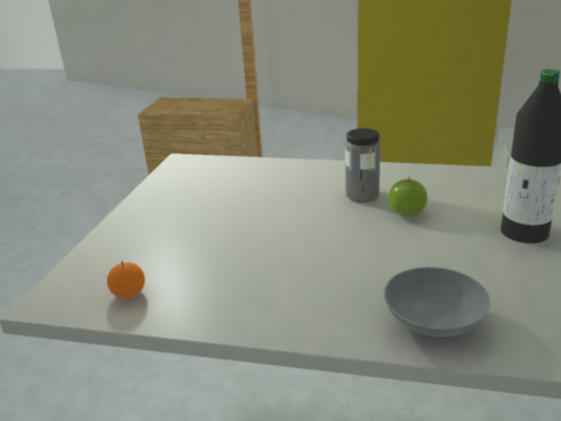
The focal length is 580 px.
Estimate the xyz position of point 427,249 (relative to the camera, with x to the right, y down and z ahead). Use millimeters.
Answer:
(274, 73, 1069)

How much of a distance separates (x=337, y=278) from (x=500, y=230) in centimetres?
35.6

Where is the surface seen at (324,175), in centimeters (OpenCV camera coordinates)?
(10.7, -8.3, 138.6)

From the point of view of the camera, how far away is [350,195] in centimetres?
125.1

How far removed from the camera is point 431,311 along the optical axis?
0.901 metres

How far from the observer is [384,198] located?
1.262 meters

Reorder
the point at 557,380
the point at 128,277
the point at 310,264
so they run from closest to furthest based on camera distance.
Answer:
1. the point at 557,380
2. the point at 128,277
3. the point at 310,264

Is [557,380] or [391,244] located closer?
[557,380]

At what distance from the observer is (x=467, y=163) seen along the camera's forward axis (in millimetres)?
2728

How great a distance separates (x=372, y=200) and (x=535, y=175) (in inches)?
13.79

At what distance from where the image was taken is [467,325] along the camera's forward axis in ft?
2.640

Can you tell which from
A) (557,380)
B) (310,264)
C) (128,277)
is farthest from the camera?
(310,264)

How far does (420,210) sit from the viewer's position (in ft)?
3.798

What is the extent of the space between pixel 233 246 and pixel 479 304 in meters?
0.472

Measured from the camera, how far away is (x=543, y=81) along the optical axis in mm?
961

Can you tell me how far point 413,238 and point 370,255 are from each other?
106mm

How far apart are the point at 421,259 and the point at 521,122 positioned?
294mm

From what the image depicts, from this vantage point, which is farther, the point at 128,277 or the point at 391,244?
the point at 391,244

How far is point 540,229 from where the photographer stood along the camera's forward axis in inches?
41.45

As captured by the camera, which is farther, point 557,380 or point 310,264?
point 310,264

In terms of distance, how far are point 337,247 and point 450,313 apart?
269 millimetres

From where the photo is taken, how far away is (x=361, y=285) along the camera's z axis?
3.217 ft

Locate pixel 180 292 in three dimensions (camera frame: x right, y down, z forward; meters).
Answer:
(-0.172, 0.141, 0.994)
